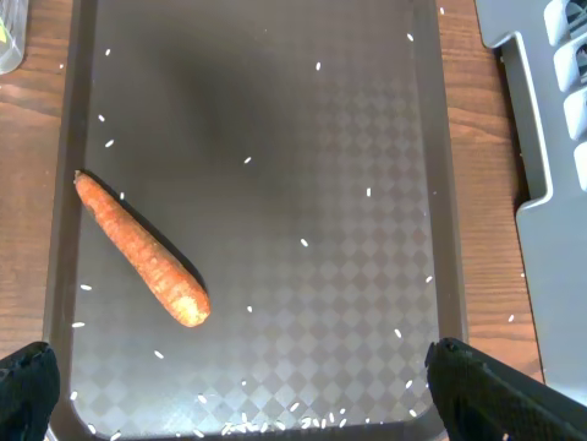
If the two vertical halves of the frame changed places, would the orange carrot be found to the left of the centre line?
no
Suppose the picture is shown in a mirror. Does the orange carrot then appear on the left?
no
